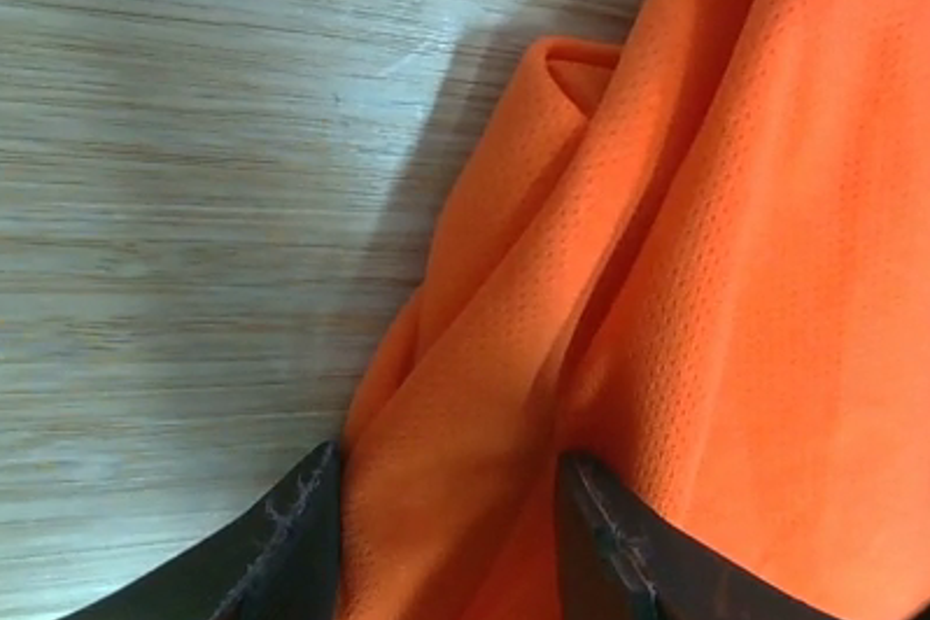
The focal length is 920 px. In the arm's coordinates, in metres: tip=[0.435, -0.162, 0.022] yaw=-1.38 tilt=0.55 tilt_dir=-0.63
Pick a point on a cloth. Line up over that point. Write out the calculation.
Cloth: pixel (835, 255)
Going straight down, the gripper lands at: (452, 459)
Offset right in the picture ≈ 0.062 m
Offset up in the picture ≈ 0.030 m
Picture right, in the arm's axes = (cos(yaw), sin(yaw)) = (cos(-1.38), sin(-1.38)) = (0.190, -0.982)
Picture up, in the arm's axes = (-sin(yaw), cos(yaw)) = (0.982, 0.190)
Move = offset right * picture right + offset up * picture up = 0.062 * (0.190, -0.982) + 0.030 * (0.982, 0.190) = (0.041, -0.055) m
Target = tip + move = (0.435, -0.162) + (0.041, -0.055) = (0.476, -0.217) m
Distance to move = sqrt(0.041^2 + (-0.055)^2) = 0.069 m
Lined up before the move (within 0.02 m)? 0.069 >= 0.02, so no
